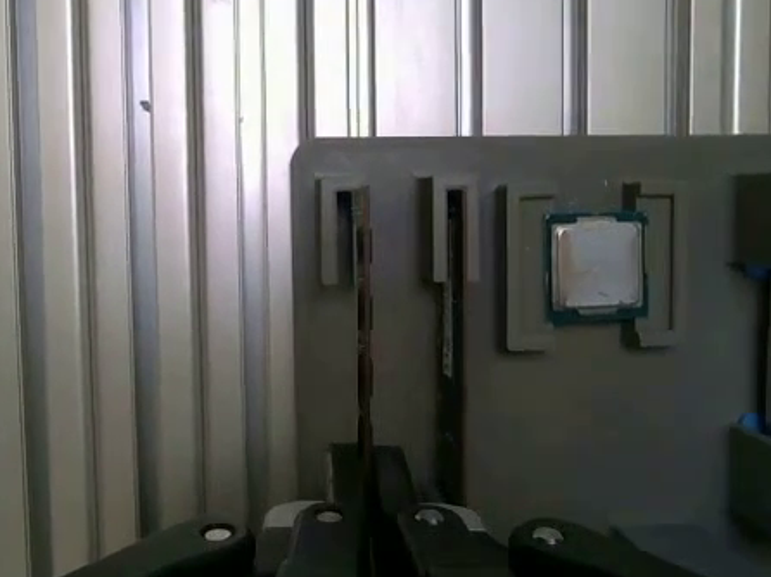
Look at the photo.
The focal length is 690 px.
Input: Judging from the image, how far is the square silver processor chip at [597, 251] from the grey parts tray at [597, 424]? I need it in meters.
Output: Estimated: 0.065 m.
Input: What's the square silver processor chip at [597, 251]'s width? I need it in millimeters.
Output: About 32 mm.
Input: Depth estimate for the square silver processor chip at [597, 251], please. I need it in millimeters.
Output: Depth: 233 mm.
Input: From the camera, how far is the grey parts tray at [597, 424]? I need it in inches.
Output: Looks like 9.8 in.
